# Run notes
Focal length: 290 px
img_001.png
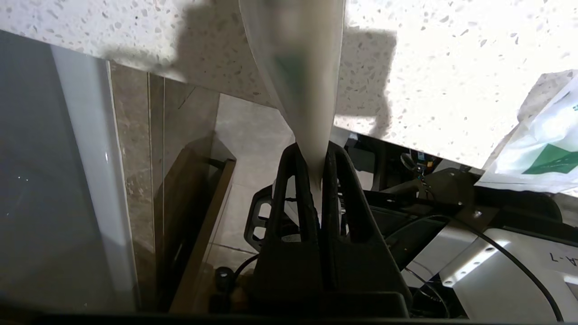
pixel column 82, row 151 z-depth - 55.2 cm
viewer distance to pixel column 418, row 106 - 18.9 cm
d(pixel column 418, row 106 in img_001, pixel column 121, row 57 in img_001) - 18.9 cm
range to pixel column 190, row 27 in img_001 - 16.9 cm
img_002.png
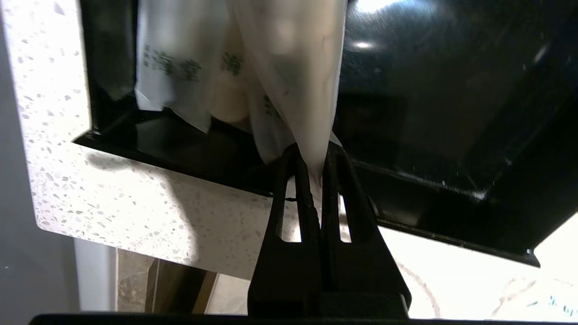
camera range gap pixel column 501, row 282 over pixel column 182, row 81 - 9.0 cm
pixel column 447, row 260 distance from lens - 20.3 cm
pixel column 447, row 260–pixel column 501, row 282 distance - 4.8 cm
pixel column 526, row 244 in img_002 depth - 14.1 cm
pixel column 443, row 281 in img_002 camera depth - 21.4 cm
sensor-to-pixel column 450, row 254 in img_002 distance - 20.0 cm
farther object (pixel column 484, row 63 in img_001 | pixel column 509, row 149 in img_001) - pixel column 509, row 149 in img_001
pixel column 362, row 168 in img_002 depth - 17.0 cm
